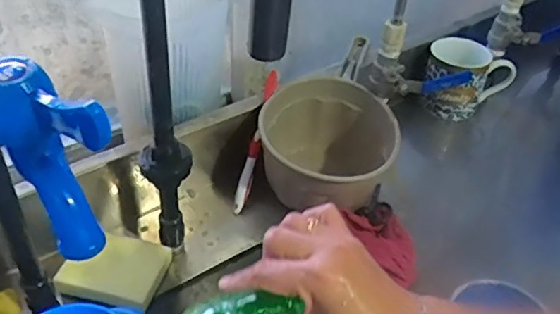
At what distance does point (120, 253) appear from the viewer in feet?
1.995

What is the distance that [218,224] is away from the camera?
0.699 m

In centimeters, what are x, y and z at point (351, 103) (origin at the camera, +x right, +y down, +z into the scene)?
(9.4, -7.1, 73.8)

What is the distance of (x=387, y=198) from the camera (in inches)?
30.15

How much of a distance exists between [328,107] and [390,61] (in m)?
0.107

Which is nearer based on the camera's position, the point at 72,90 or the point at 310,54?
the point at 72,90

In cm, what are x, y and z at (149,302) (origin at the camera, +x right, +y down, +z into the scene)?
(-13.7, 15.3, 58.8)

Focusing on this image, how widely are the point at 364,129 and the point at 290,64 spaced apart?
16.5 centimetres

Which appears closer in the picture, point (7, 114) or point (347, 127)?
point (7, 114)

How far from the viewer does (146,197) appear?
69.0 cm

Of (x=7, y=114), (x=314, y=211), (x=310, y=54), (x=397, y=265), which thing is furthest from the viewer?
(x=310, y=54)

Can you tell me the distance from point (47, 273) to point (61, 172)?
371mm

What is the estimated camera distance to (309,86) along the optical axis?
2.431 ft

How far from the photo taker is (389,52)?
678 mm

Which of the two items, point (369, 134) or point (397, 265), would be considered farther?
point (369, 134)

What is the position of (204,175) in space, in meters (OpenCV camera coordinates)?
(-0.100, 0.025, 0.745)

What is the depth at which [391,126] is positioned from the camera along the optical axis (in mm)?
711

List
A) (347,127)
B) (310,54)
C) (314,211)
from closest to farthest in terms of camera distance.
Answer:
(314,211)
(347,127)
(310,54)

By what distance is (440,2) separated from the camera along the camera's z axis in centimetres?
110.7

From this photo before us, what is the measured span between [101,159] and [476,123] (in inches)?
22.58

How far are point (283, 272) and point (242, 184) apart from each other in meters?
0.337

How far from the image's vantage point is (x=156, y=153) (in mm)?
546

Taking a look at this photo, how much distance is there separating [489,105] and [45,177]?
794 millimetres
